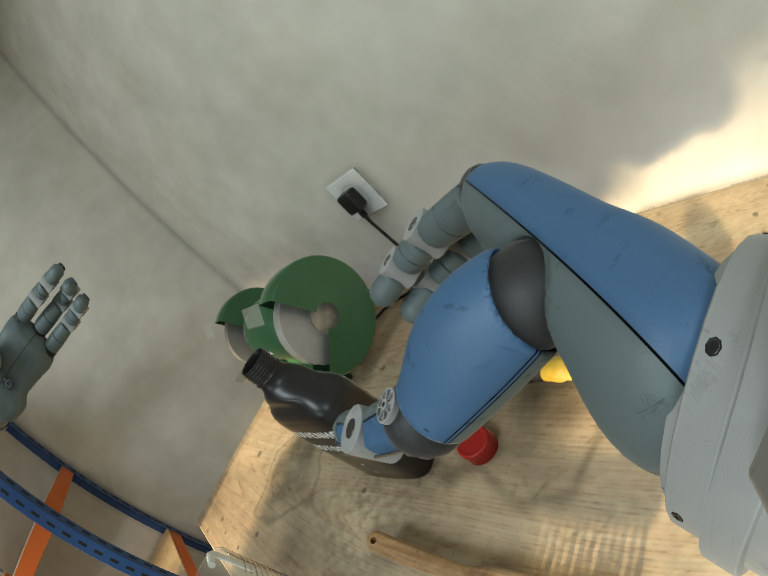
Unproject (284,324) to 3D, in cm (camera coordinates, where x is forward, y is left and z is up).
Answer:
(52.9, 14.3, -5.2)

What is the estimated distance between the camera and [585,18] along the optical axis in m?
0.271

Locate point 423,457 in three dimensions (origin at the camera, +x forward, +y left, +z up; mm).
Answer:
(149, -17, -72)

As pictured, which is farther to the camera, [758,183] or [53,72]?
[53,72]

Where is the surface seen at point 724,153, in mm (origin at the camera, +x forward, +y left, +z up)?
(289, -391, 155)

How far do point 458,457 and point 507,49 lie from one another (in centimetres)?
44.7

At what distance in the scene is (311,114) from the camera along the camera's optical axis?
524 mm

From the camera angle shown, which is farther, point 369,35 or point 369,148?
point 369,148

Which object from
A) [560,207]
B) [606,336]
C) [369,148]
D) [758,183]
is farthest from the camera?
[369,148]

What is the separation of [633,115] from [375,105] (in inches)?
12.90

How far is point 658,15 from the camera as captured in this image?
22.7cm

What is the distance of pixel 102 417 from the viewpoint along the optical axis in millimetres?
841

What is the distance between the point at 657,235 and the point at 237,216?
0.890 meters

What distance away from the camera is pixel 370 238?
706 mm

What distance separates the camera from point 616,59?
288 millimetres

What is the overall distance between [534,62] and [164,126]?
74.1 centimetres

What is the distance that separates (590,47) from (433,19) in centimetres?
17.3

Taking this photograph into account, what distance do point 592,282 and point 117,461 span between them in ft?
4.065

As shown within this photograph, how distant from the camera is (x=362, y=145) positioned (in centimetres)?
53.6

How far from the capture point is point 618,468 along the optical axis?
246mm

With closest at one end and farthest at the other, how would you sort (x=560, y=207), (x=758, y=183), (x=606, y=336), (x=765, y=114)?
(x=606, y=336) < (x=560, y=207) < (x=765, y=114) < (x=758, y=183)

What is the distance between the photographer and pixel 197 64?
0.512 meters
